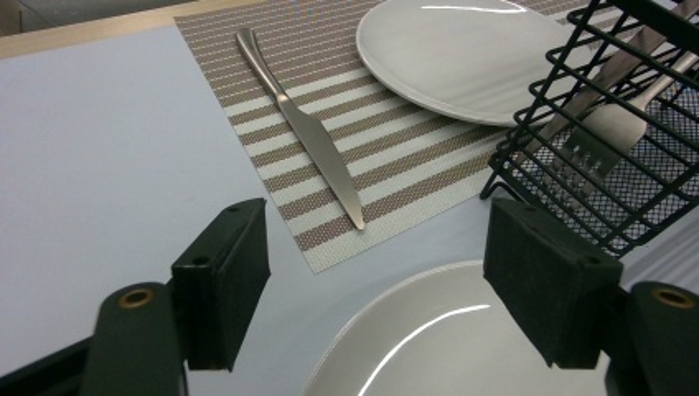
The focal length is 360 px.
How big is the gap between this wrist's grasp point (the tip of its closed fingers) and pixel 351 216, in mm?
93

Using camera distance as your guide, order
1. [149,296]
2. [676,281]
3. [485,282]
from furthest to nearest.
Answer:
1. [676,281]
2. [485,282]
3. [149,296]

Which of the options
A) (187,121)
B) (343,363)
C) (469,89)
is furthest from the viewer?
(469,89)

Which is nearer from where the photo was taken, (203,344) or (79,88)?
(203,344)

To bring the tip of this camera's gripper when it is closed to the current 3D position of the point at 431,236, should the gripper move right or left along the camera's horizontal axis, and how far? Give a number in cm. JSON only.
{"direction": "right", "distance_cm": 3.8}

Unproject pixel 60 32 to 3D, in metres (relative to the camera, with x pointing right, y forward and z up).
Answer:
(-0.259, 0.319, 0.150)

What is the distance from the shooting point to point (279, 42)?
0.322 meters

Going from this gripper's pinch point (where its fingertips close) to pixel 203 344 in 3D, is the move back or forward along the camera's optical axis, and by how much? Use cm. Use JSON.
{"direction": "back", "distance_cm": 4.6}

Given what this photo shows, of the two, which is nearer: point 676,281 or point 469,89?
point 676,281

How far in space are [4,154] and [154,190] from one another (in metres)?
0.106

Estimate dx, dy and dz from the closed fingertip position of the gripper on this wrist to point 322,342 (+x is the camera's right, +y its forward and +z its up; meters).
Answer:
(-0.022, 0.055, -0.060)

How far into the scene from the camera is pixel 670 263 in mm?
204

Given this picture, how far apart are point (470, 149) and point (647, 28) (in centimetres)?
10.9

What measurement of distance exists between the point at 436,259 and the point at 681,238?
0.509 ft

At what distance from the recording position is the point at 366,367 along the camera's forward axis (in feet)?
0.498

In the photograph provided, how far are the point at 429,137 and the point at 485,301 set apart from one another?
0.125 m

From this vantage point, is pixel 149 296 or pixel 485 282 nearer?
pixel 149 296

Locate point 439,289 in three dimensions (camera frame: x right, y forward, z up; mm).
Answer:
(42, 167, -42)

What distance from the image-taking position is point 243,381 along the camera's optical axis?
0.156 meters

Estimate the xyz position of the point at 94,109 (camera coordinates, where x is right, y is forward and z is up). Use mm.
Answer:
(-184, 257, 65)

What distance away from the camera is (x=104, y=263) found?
18.6cm

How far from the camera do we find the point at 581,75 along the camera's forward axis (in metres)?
0.145

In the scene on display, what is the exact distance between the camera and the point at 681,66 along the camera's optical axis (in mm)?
150

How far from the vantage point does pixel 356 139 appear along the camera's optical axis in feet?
0.822

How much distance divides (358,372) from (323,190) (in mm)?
108

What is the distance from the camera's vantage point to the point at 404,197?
22.2 centimetres

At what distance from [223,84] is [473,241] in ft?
0.718
